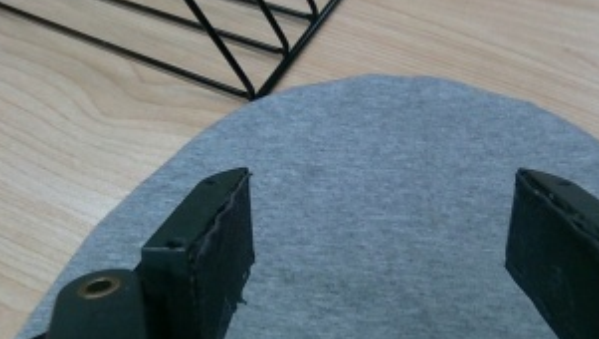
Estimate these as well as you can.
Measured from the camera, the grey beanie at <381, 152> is 182 mm away.
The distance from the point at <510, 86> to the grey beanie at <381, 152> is 78 mm.
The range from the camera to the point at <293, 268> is 160 mm.
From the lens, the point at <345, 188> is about 175 mm away.
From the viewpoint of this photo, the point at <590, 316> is 67 mm away.
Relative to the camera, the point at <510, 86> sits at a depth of 201 mm.
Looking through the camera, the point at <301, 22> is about 239 mm away.
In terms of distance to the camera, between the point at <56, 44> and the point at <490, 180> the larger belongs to the point at <56, 44>.
